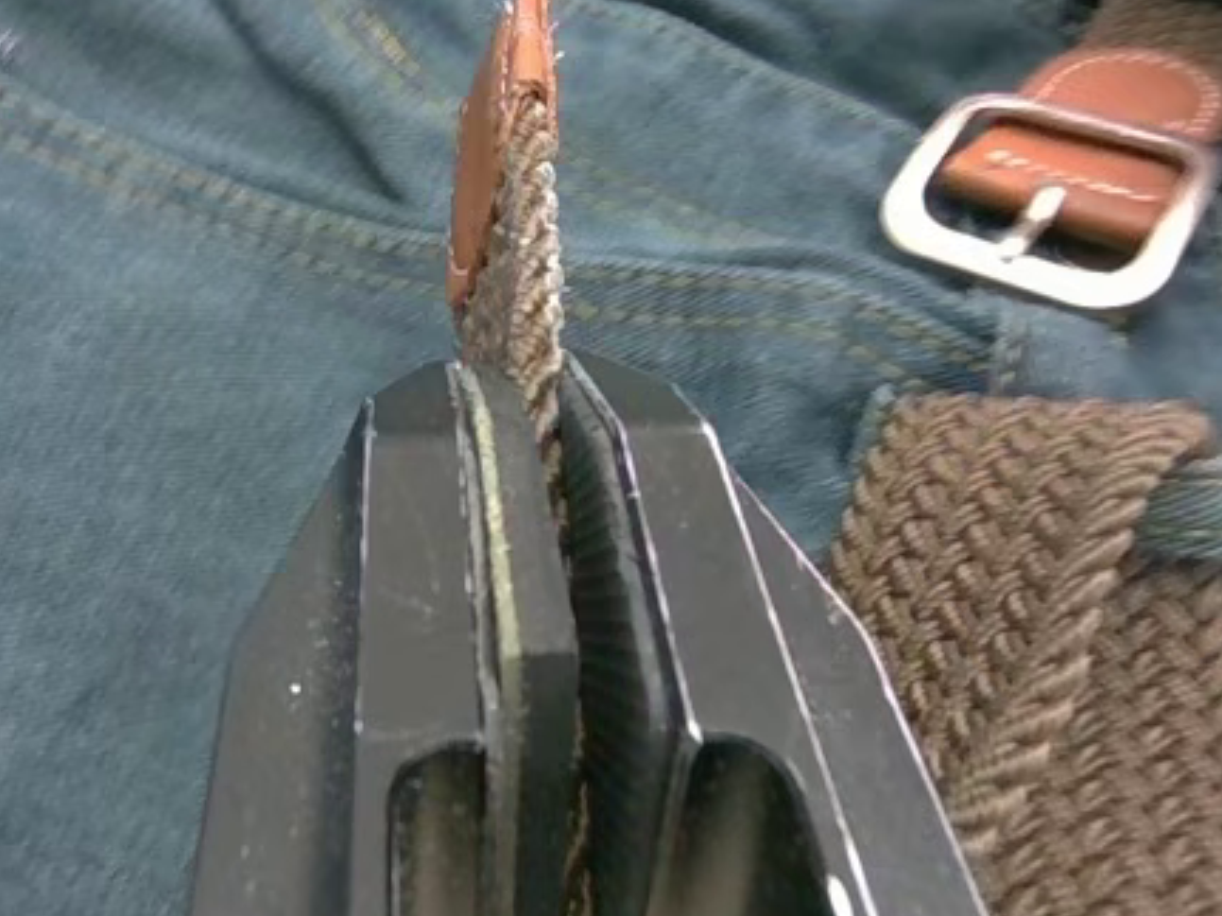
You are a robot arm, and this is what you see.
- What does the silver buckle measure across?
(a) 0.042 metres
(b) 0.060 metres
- a
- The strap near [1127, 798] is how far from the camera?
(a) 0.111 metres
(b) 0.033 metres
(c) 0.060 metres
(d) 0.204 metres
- a
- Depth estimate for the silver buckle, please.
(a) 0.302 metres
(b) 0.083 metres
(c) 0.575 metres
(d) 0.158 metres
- d
